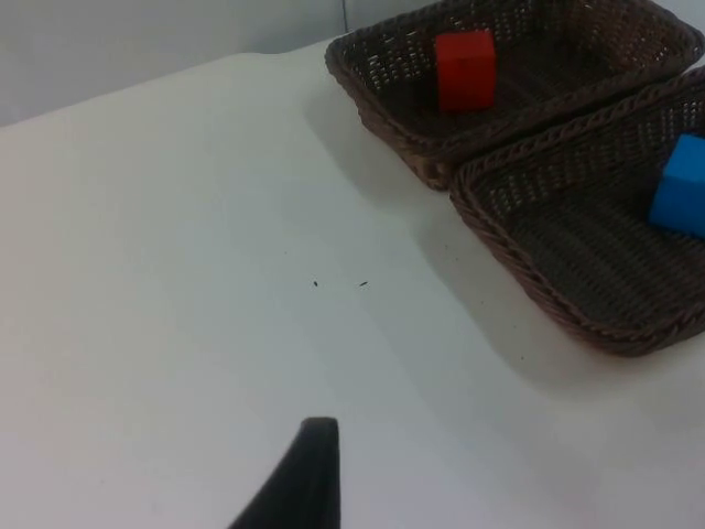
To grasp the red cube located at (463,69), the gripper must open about five centimetres.
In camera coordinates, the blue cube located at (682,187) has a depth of forty-eight centimetres.
